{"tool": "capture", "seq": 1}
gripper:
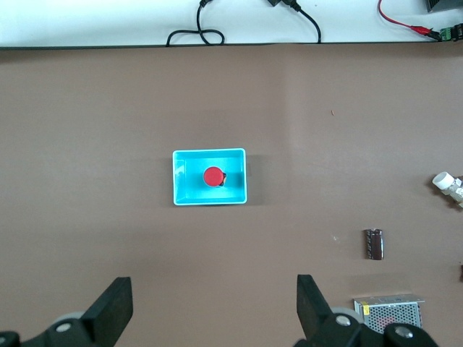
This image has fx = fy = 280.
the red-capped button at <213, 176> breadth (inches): 1.7
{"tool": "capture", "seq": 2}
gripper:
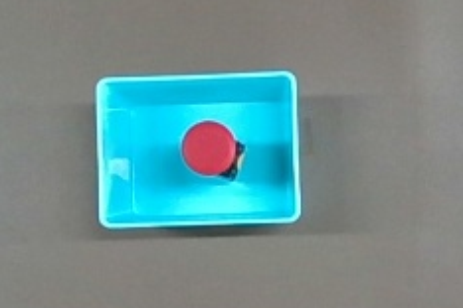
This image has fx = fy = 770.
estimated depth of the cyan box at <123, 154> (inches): 23.4
